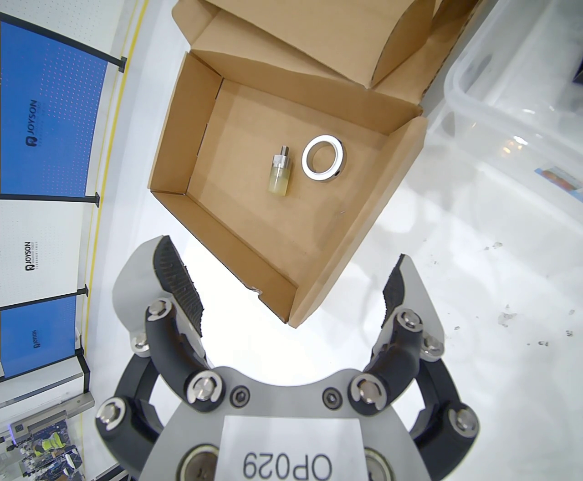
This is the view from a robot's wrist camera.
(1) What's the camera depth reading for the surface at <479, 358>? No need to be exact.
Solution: 19 centimetres
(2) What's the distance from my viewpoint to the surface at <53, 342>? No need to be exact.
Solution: 259 centimetres
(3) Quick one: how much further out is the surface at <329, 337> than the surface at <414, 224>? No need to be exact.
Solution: 6 centimetres
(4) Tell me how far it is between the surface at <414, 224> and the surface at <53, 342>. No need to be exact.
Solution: 410 centimetres
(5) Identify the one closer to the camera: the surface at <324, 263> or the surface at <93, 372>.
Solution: the surface at <324, 263>
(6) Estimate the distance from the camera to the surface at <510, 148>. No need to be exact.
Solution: 17 centimetres
